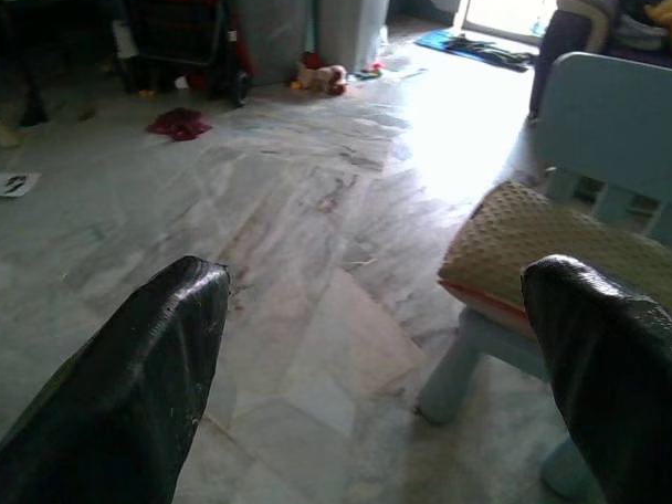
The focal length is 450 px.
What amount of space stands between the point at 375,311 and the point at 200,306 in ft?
3.494

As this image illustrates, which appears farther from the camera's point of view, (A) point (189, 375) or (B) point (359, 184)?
(B) point (359, 184)

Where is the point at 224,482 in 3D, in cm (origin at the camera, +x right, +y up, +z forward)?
(-20.2, -41.9, 82.9)

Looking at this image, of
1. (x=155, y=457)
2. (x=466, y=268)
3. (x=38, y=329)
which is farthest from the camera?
(x=38, y=329)

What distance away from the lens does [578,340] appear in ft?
0.264

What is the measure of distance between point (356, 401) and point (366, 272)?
1.253ft

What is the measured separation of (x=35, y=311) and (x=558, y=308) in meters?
1.215

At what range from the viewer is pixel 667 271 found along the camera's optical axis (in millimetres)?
684

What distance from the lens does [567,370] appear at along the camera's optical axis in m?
0.084

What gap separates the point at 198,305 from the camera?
0.083m

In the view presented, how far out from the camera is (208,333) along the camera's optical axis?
8.9 centimetres

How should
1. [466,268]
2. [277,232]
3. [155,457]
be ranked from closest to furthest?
[155,457], [466,268], [277,232]

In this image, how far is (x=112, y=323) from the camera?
0.072 metres

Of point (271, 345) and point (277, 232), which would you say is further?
point (277, 232)

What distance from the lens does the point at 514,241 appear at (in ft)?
2.309

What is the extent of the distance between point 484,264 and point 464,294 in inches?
2.33

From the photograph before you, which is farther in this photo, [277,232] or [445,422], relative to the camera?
[277,232]

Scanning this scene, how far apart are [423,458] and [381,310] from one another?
1.200 feet

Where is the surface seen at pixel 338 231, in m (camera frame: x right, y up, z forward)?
(0.009, 0.062, 1.342)

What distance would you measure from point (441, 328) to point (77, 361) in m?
1.096

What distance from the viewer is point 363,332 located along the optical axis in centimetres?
108.1

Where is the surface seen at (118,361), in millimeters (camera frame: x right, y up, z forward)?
(-30, -15, 63)

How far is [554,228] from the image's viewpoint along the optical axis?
28.91 inches
